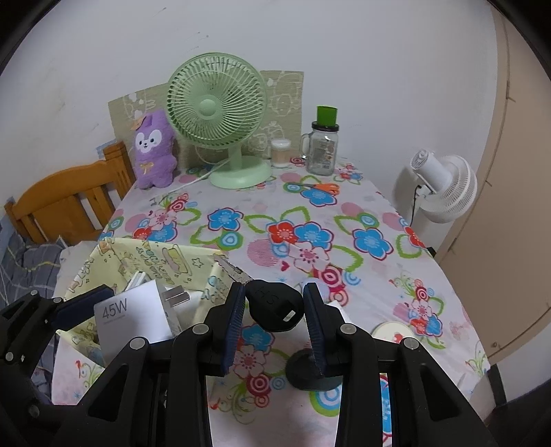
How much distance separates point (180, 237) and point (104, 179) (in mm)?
456

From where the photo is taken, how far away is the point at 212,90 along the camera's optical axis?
31.3 centimetres

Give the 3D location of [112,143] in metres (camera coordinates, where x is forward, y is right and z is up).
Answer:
(0.484, -0.519, 0.296)

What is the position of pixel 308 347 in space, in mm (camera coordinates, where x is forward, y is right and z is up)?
(233, 42, -138)

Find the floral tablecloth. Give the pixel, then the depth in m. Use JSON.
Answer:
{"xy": [344, 213], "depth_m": 0.426}

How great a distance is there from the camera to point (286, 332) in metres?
0.248

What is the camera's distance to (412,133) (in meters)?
0.619

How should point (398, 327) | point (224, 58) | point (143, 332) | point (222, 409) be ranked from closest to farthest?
1. point (143, 332)
2. point (222, 409)
3. point (398, 327)
4. point (224, 58)

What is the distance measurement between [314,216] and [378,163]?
1.591ft

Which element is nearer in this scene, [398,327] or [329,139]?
[398,327]

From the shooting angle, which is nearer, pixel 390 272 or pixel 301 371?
pixel 301 371

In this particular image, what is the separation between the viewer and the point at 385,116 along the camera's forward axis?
1.878ft

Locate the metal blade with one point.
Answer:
[231,266]

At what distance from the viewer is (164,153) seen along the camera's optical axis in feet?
1.592

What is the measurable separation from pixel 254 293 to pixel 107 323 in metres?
0.100

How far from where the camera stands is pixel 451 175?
543 mm

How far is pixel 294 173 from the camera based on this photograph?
1.833ft

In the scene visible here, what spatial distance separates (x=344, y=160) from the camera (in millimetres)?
642

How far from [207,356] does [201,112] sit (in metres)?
0.401
